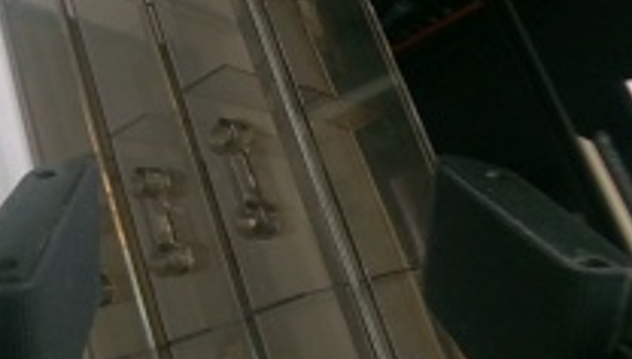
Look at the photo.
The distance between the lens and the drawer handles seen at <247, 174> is 191 millimeters.
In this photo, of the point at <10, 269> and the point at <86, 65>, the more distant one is the point at <86, 65>.
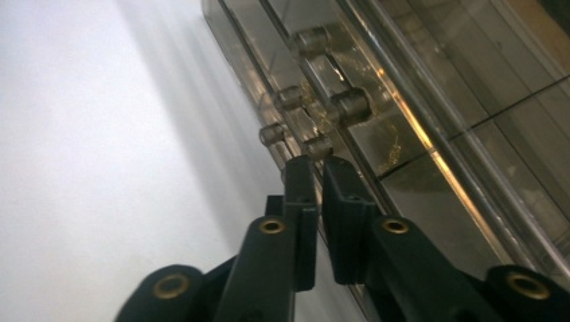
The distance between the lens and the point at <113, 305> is 131 millimeters.
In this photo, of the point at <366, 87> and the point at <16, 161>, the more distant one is the point at <16, 161>.
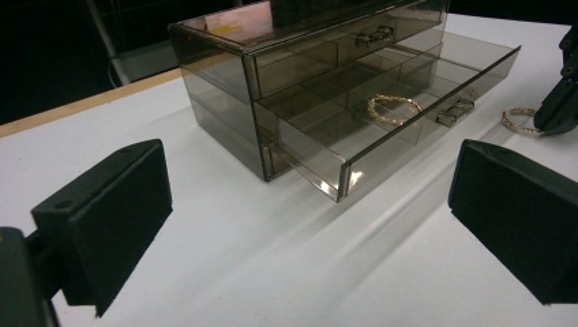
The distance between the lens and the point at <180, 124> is 337 millimeters.
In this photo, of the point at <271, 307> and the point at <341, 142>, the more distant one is the point at <341, 142>.
